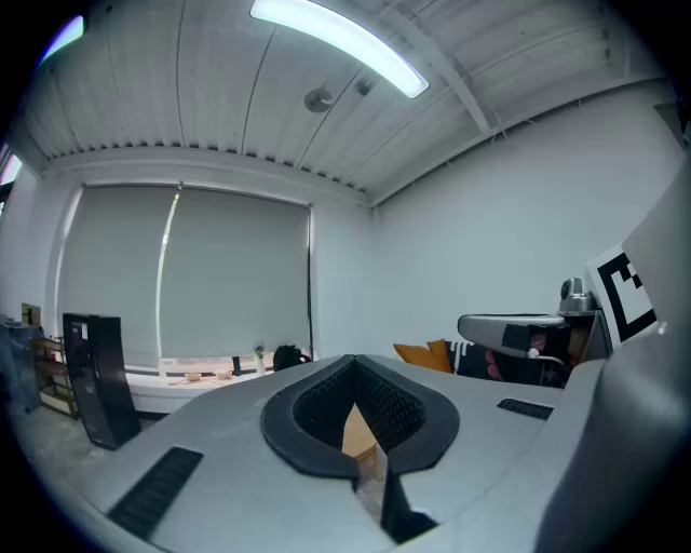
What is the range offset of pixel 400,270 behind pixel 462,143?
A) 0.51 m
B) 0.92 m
B) 0.92 m
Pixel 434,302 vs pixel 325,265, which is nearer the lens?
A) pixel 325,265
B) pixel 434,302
B) pixel 434,302
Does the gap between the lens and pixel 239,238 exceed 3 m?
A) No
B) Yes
A) No
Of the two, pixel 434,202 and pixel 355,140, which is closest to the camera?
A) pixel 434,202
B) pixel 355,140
B) pixel 355,140
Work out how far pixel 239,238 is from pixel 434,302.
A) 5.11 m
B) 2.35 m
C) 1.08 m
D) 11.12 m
B) 2.35 m
